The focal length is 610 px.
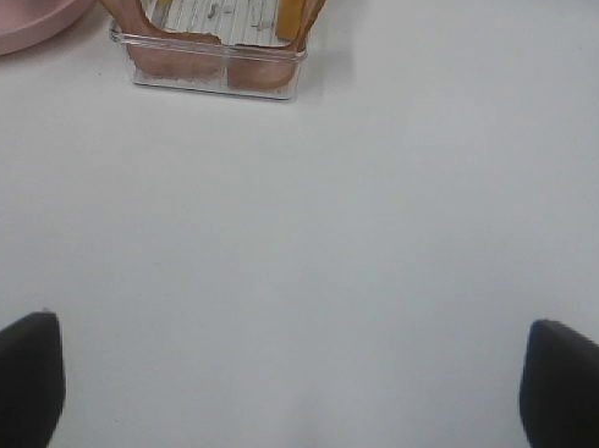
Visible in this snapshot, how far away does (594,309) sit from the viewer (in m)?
0.370

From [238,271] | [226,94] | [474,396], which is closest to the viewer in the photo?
[474,396]

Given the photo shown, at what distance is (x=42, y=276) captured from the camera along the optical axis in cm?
35.1

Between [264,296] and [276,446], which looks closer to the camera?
[276,446]

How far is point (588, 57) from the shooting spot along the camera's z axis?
0.493 metres

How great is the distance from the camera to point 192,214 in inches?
15.05

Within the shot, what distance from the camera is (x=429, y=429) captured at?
1.060 feet

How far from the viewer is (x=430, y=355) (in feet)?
1.131

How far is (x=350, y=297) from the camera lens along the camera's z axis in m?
0.360

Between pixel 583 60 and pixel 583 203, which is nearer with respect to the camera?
pixel 583 203

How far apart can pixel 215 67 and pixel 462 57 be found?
0.198 m

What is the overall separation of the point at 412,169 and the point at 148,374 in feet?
0.707

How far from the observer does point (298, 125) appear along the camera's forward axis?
0.430m

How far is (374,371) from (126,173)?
198mm

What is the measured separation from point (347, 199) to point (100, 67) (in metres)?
0.206

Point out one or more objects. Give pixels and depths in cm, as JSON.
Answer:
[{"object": "white counter", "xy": [335, 236], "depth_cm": 38.2}]

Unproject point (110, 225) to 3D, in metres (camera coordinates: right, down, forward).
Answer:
(-0.115, 0.001, 0.373)

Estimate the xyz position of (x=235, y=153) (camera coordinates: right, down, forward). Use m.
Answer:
(-0.043, -0.048, 0.411)
